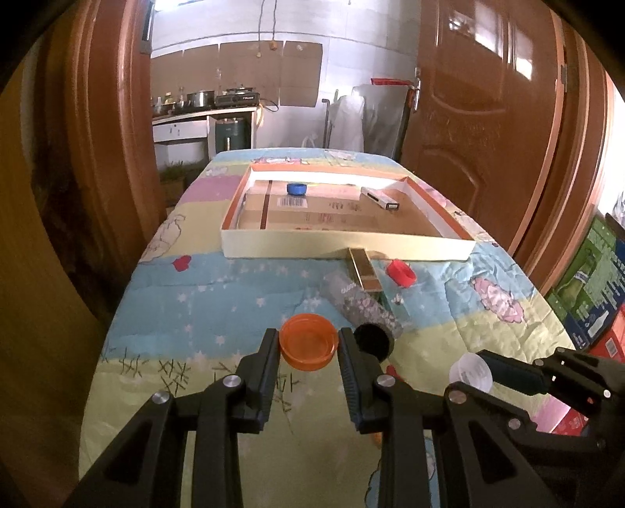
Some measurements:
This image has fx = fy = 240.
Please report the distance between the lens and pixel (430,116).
31.5 inches
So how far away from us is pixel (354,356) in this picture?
3.7 inches
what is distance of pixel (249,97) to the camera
50.0 inches
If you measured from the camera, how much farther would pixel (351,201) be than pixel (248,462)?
9.7 inches
